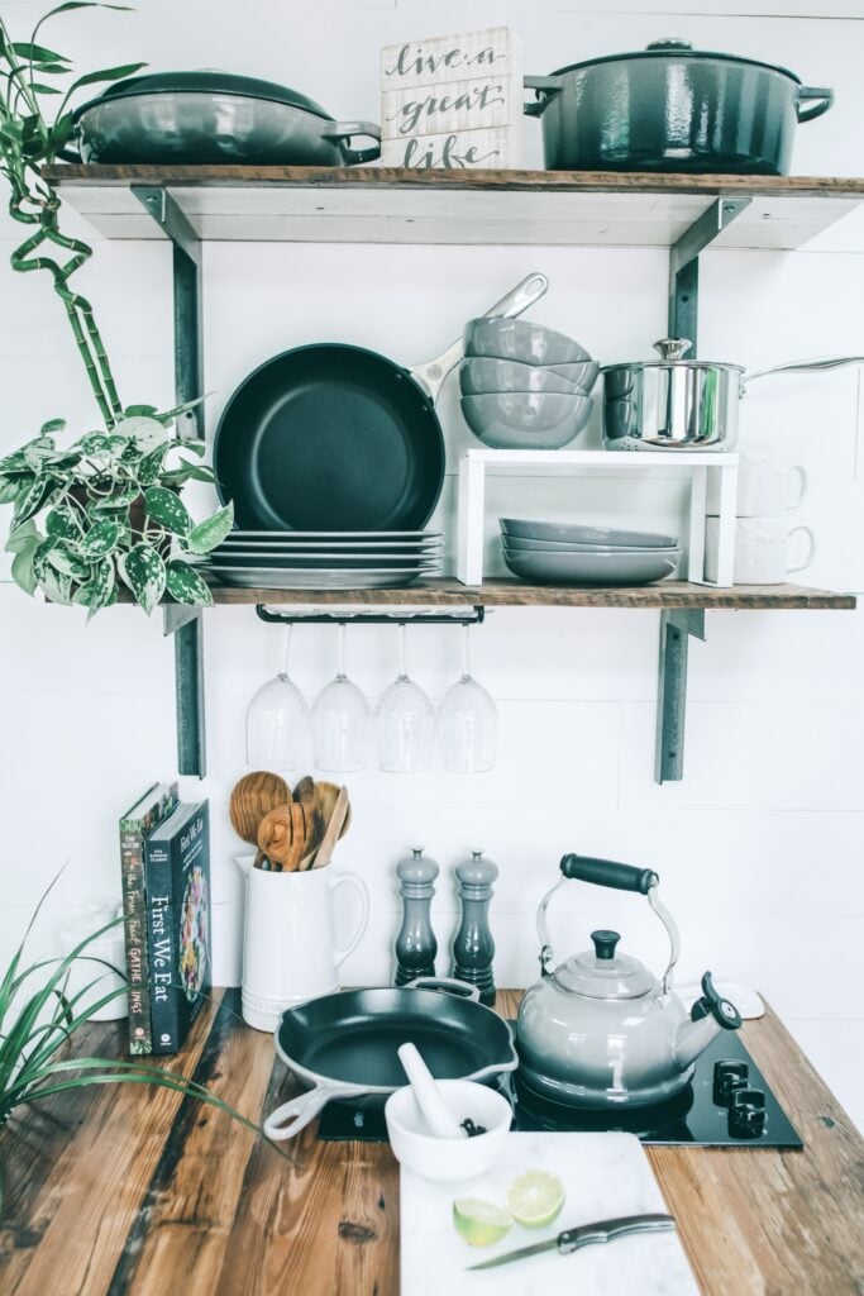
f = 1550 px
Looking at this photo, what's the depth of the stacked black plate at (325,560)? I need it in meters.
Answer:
1.62 metres
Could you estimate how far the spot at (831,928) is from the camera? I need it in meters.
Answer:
1.96 metres
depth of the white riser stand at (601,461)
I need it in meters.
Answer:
1.67 metres
